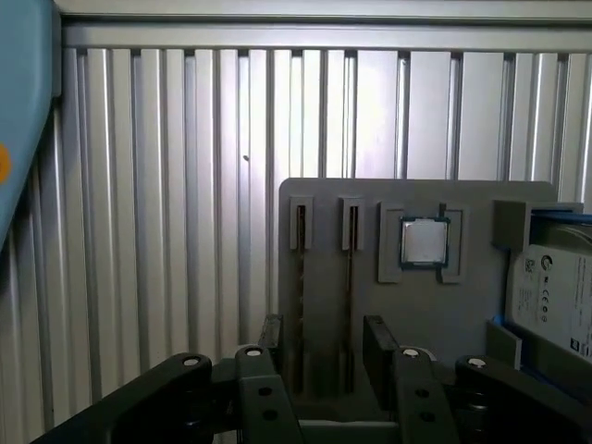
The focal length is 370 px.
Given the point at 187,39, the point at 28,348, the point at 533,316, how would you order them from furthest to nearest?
the point at 28,348 > the point at 187,39 > the point at 533,316

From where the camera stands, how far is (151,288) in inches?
11.14

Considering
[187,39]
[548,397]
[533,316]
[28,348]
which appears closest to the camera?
[548,397]

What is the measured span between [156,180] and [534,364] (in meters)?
0.29

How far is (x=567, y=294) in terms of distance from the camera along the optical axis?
21.3 centimetres

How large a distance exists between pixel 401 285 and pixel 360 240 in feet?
0.18

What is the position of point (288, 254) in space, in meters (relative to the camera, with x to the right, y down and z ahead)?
(-0.006, 0.021, 0.272)

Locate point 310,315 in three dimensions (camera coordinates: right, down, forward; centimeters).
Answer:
(1.0, 6.8, 27.7)

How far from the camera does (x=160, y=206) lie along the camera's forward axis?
0.909ft

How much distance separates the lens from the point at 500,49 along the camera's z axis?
26.7 centimetres

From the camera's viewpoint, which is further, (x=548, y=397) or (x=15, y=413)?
(x=15, y=413)

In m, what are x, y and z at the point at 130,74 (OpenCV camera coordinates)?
(-0.123, -0.113, 0.269)

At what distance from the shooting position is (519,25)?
26.7 cm

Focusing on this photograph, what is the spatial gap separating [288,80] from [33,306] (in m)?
0.26

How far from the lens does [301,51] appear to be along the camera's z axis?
0.27m

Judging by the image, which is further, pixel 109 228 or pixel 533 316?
pixel 109 228

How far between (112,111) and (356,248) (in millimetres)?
207

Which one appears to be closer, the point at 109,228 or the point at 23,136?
the point at 23,136

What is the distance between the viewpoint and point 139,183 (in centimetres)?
27.6

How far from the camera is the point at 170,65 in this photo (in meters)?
0.27

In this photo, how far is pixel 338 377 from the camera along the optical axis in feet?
0.92

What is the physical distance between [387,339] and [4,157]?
0.27 m

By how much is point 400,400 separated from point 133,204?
0.814 feet
